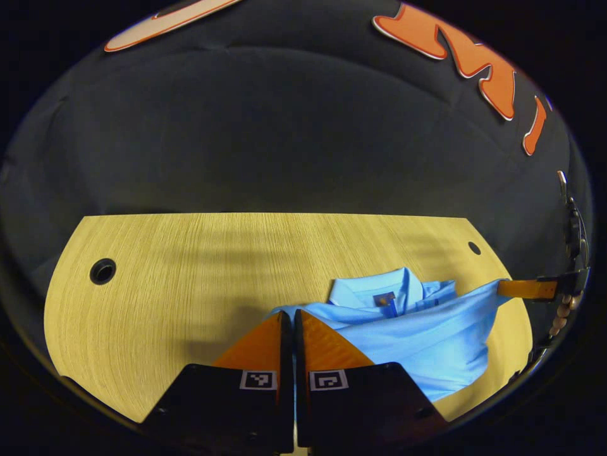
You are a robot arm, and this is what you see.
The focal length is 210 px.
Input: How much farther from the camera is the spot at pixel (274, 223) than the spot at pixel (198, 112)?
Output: Roughly 17.7 centimetres
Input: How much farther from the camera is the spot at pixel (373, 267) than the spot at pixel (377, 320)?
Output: Roughly 8.5 centimetres
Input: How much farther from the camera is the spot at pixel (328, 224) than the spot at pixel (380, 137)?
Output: Roughly 13.9 centimetres
